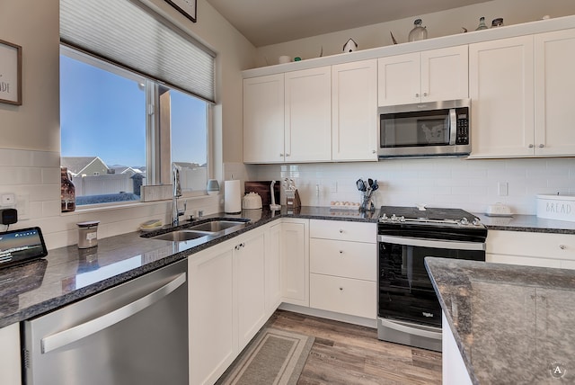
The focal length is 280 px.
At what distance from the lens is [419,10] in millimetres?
2586

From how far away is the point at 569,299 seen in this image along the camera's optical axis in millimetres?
747

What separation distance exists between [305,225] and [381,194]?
0.91 metres

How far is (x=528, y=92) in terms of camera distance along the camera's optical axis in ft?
7.04

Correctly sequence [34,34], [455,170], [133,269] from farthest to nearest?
[455,170], [34,34], [133,269]

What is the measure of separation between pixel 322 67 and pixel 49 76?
2120 mm

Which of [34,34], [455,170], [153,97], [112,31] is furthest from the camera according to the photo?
[455,170]

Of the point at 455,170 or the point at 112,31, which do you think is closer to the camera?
the point at 112,31

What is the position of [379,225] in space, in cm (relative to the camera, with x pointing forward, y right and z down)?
(218, 72, 26)

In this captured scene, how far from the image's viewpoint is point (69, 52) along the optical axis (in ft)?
4.96

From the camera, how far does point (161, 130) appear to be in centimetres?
214

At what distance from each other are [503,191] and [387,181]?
97 centimetres

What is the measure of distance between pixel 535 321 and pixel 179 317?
132 centimetres

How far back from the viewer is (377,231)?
2209mm

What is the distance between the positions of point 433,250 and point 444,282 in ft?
4.24

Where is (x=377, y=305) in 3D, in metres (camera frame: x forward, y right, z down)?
(2.25, 0.73, 0.91)

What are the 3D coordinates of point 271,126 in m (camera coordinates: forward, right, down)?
(2.94, -0.17, -0.70)

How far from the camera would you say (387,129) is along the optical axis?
2459 millimetres

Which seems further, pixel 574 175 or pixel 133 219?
pixel 574 175

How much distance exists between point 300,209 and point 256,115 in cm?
111

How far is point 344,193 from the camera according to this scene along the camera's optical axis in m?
2.97

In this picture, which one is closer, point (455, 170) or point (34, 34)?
point (34, 34)

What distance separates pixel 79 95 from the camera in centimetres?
159
